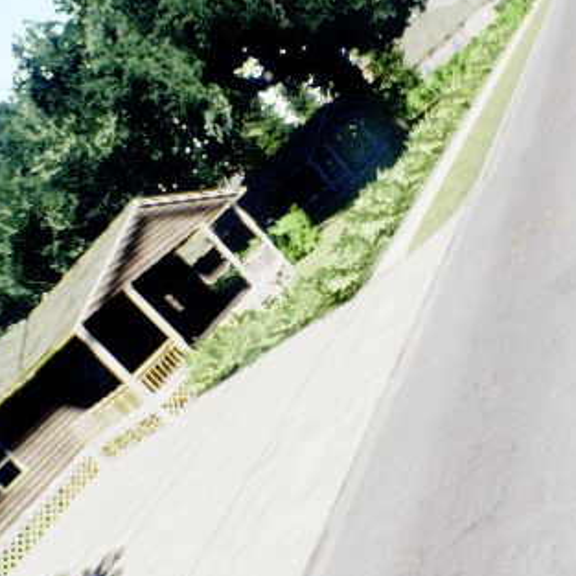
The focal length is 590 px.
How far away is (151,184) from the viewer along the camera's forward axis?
49077 millimetres

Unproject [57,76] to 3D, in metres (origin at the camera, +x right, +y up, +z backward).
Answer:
(-20.39, 19.15, -53.42)

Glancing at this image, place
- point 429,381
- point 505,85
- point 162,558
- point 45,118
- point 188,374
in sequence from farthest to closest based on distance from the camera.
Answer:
1. point 45,118
2. point 505,85
3. point 188,374
4. point 162,558
5. point 429,381

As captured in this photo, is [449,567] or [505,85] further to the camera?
[505,85]

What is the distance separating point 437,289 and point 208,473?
6.33 meters

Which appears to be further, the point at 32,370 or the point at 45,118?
the point at 45,118

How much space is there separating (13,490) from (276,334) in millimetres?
10867

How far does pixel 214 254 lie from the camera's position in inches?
1601

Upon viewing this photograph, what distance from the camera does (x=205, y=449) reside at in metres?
15.0

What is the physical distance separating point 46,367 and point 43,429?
2.40 m

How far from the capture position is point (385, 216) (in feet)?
59.8

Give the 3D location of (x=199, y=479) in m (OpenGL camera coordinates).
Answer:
(-1.87, -4.12, -13.38)

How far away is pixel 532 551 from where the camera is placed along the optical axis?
484 cm

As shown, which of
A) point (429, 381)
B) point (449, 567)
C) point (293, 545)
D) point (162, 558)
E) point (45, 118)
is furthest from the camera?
point (45, 118)

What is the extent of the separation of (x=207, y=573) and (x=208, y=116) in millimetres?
24329

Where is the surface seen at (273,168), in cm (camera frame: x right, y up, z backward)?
(-106, 994, -4788)

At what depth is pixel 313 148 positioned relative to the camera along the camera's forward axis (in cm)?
4164

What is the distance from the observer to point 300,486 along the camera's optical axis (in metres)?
9.03

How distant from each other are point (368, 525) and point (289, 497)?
2.27 m

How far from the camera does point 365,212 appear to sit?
18.5m

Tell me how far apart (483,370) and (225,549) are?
15.9 feet

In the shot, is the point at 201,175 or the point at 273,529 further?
the point at 201,175

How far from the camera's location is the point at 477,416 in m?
6.96
